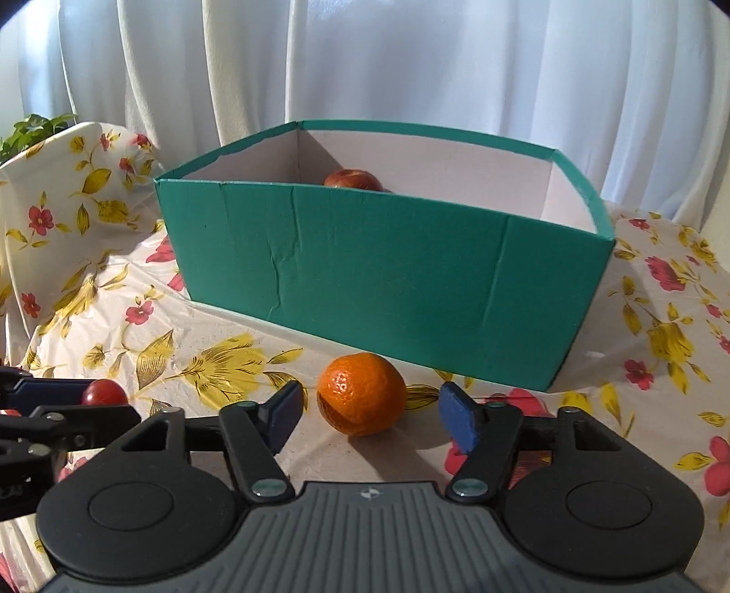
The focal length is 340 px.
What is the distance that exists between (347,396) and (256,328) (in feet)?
0.370

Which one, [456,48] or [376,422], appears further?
[456,48]

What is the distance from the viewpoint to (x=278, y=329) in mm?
233

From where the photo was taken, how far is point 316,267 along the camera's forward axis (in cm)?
18.8

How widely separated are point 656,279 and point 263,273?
41.4cm

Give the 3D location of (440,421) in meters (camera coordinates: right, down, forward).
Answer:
(0.040, 0.064, 0.181)

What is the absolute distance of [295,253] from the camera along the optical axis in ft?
0.612

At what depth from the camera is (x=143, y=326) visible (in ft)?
0.785

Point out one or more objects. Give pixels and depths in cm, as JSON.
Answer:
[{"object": "orange mandarin", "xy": [362, 393], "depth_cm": 15.3}, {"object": "red apple", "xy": [352, 179], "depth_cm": 31.7}]

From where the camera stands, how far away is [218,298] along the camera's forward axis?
0.800ft

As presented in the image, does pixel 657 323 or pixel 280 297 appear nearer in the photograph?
pixel 280 297

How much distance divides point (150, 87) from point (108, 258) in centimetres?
32.2

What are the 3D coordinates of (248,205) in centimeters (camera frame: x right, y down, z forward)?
(-6.7, -5.6, 17.6)

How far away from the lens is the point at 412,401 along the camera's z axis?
0.192 m

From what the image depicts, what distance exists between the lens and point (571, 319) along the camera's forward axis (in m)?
0.152

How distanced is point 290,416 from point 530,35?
0.508 meters

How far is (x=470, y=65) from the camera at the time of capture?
0.357 meters
